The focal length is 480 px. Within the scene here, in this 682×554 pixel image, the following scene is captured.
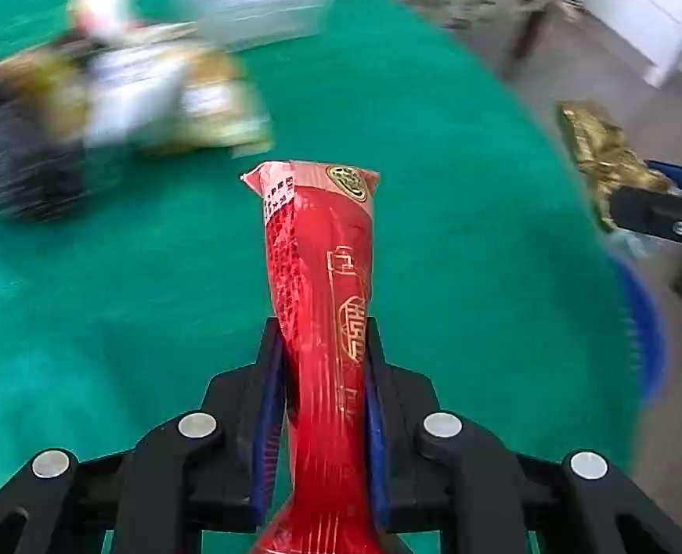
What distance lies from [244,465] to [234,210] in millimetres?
153

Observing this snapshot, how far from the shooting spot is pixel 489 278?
0.224m

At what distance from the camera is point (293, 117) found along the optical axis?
25.2 centimetres

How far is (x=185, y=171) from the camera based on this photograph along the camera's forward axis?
214 mm

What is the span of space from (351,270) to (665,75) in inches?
80.42

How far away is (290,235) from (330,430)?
0.044 metres

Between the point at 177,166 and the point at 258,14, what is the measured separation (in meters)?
0.123

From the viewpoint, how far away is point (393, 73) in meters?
0.299

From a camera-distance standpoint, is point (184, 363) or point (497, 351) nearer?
point (184, 363)

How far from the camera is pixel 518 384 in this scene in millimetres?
196

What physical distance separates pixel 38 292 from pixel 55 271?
0.012 meters

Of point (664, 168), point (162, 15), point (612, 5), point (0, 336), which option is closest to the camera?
point (0, 336)

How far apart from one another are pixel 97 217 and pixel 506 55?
141.6 cm

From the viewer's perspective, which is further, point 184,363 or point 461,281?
point 461,281

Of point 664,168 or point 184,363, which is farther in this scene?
point 664,168

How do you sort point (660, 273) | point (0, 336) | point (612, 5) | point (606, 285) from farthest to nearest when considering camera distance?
1. point (612, 5)
2. point (660, 273)
3. point (606, 285)
4. point (0, 336)

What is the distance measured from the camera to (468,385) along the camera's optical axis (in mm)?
191

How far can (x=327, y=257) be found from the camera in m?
0.107

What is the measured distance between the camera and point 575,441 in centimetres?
18.7

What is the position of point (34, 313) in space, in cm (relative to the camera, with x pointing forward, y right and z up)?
(15.9, -11.8, -1.7)

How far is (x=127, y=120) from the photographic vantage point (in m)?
0.169

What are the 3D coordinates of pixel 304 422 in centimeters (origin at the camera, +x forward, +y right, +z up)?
(9.5, -0.7, -3.0)

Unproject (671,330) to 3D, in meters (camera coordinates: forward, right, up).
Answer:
(0.891, 0.742, -0.143)
